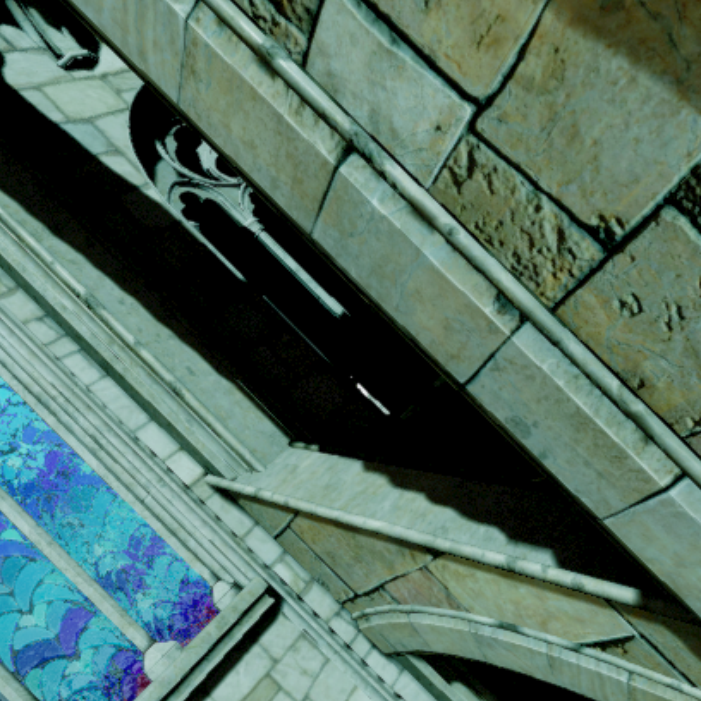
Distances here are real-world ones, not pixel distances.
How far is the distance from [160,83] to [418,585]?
11.2 ft

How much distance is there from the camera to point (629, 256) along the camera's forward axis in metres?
1.77

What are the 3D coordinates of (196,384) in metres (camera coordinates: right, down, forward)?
(-1.39, 0.34, 5.28)

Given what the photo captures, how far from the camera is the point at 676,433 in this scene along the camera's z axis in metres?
1.94

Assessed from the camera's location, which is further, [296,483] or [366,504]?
[296,483]

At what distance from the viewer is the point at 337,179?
232 centimetres

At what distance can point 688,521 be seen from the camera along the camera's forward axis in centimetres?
200

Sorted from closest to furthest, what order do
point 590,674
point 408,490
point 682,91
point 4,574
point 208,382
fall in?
point 682,91
point 590,674
point 408,490
point 208,382
point 4,574

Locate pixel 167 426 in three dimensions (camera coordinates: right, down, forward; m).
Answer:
(-1.67, 0.74, 5.29)

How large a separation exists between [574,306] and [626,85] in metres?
0.72

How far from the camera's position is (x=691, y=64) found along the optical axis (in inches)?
56.8

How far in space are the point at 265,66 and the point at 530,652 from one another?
357 centimetres

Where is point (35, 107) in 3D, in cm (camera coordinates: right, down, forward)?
(-332, -255, 661)

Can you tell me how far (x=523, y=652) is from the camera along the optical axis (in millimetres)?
3378

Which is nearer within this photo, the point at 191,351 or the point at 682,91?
the point at 682,91

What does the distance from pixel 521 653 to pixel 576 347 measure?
250 cm

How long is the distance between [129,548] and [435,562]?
29.4 feet

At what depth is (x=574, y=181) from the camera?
1.78m

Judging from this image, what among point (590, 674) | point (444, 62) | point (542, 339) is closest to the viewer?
point (444, 62)

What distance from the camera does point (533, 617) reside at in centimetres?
318

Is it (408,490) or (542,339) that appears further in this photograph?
(408,490)

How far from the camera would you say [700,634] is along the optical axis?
239cm

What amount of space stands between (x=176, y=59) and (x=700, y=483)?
108 inches
